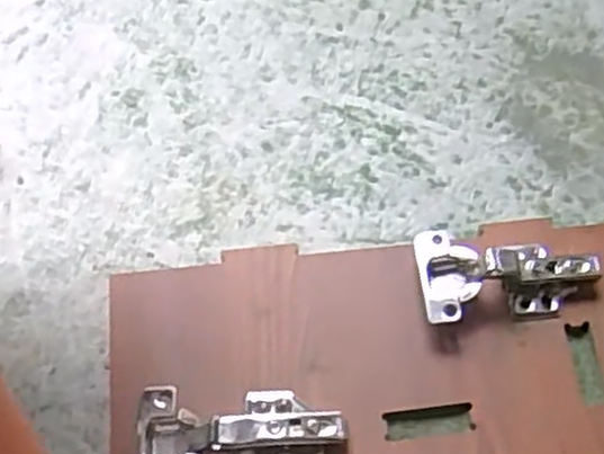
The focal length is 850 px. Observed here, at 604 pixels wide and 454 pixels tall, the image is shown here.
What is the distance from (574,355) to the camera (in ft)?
1.664

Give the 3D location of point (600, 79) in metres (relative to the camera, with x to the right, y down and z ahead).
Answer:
(0.217, -0.107, 0.602)

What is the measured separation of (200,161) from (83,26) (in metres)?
0.152

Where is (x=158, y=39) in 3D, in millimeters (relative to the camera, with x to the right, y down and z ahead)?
(-107, -140, 647)

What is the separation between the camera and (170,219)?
0.578 metres

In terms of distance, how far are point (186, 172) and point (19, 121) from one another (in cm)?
12.8

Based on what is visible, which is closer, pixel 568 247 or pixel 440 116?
pixel 568 247

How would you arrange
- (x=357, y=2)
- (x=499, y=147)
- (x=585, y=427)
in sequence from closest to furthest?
(x=585, y=427) < (x=499, y=147) < (x=357, y=2)

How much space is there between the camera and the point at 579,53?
0.614 meters

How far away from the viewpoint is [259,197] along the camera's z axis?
583 mm

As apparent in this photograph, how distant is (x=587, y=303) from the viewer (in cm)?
51.4

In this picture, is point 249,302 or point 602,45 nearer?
point 249,302

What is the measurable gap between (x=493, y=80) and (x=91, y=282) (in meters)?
0.315

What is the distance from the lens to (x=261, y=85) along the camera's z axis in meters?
0.626

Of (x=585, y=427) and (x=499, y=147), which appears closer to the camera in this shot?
(x=585, y=427)

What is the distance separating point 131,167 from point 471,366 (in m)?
0.270

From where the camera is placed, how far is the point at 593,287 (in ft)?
1.689

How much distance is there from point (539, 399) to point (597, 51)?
0.273m

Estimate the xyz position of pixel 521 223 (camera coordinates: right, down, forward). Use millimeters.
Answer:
(144, -2, 546)

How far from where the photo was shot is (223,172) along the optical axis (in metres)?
0.593

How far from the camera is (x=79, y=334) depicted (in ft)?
1.774

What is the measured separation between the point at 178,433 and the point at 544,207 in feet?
0.918

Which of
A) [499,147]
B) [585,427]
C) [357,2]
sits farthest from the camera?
[357,2]
